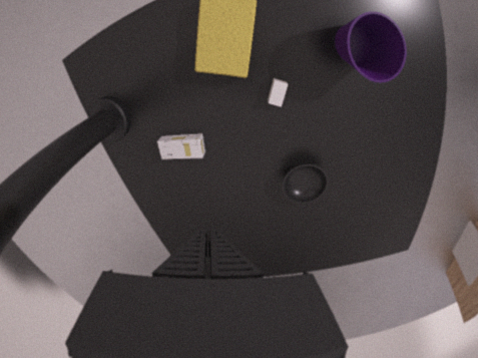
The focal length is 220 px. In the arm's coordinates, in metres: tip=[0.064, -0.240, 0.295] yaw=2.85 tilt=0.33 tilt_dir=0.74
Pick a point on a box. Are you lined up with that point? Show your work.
Box: at (181, 146)
Going straight down, the gripper lands at: (236, 114)
Offset right in the picture ≈ -0.087 m
Offset up in the picture ≈ -0.057 m
Picture right, in the arm's axes = (cos(yaw), sin(yaw)) = (cos(2.85), sin(2.85)) = (-0.958, 0.287)
Picture up, in the arm's axes = (-sin(yaw), cos(yaw)) = (-0.287, -0.958)
Move = offset right * picture right + offset up * picture up = -0.087 * (-0.958, 0.287) + (-0.057) * (-0.287, -0.958) = (0.100, 0.030) m
Goal = tip + move = (0.064, -0.240) + (0.100, 0.030) = (0.164, -0.210) m
Length of the move = sqrt(0.100^2 + 0.030^2) = 0.104 m
Lined up (within 0.02 m)? 0.104 >= 0.02, so no
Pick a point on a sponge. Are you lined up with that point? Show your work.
Sponge: at (224, 35)
Going straight down, the gripper lands at: (236, 114)
Offset right in the picture ≈ -0.018 m
Offset up in the picture ≈ 0.124 m
Picture right, in the arm's axes = (cos(yaw), sin(yaw)) = (cos(2.85), sin(2.85)) = (-0.958, 0.287)
Picture up, in the arm's axes = (-sin(yaw), cos(yaw)) = (-0.287, -0.958)
Move = offset right * picture right + offset up * picture up = -0.018 * (-0.958, 0.287) + 0.124 * (-0.287, -0.958) = (-0.018, -0.124) m
Goal = tip + move = (0.064, -0.240) + (-0.018, -0.124) = (0.046, -0.364) m
Length of the move = sqrt((-0.018)^2 + (-0.124)^2) = 0.125 m
Lined up (within 0.02 m)? 0.125 >= 0.02, so no
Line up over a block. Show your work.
Block: at (278, 92)
Going straight down, the gripper lands at: (236, 114)
Offset right in the picture ≈ 0.060 m
Offset up in the picture ≈ 0.047 m
Picture right, in the arm's axes = (cos(yaw), sin(yaw)) = (cos(2.85), sin(2.85)) = (-0.958, 0.287)
Picture up, in the arm's axes = (-sin(yaw), cos(yaw)) = (-0.287, -0.958)
Move = offset right * picture right + offset up * picture up = 0.060 * (-0.958, 0.287) + 0.047 * (-0.287, -0.958) = (-0.071, -0.028) m
Goal = tip + move = (0.064, -0.240) + (-0.071, -0.028) = (-0.007, -0.268) m
Length of the move = sqrt((-0.071)^2 + (-0.028)^2) = 0.076 m
Lined up already (within 0.02 m)? 0.076 >= 0.02, so no
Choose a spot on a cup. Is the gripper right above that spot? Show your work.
Cup: at (373, 46)
Going straight down, the gripper lands at: (236, 114)
Offset right in the picture ≈ 0.202 m
Offset up in the picture ≈ 0.147 m
Picture right, in the arm's axes = (cos(yaw), sin(yaw)) = (cos(2.85), sin(2.85)) = (-0.958, 0.287)
Picture up, in the arm's axes = (-sin(yaw), cos(yaw)) = (-0.287, -0.958)
Move = offset right * picture right + offset up * picture up = 0.202 * (-0.958, 0.287) + 0.147 * (-0.287, -0.958) = (-0.236, -0.083) m
Goal = tip + move = (0.064, -0.240) + (-0.236, -0.083) = (-0.172, -0.323) m
Length of the move = sqrt((-0.236)^2 + (-0.083)^2) = 0.250 m
Lined up (within 0.02 m)? 0.250 >= 0.02, so no
